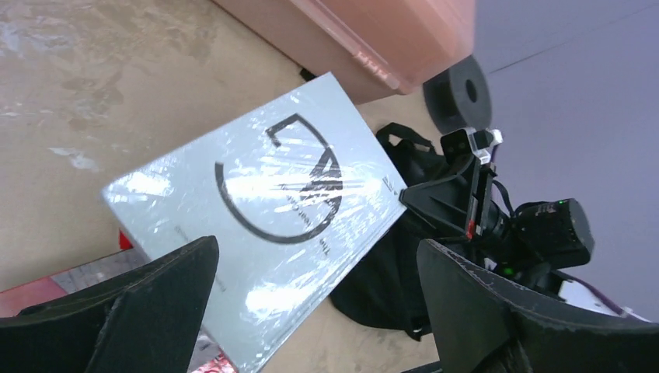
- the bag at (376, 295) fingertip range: 13.2in.
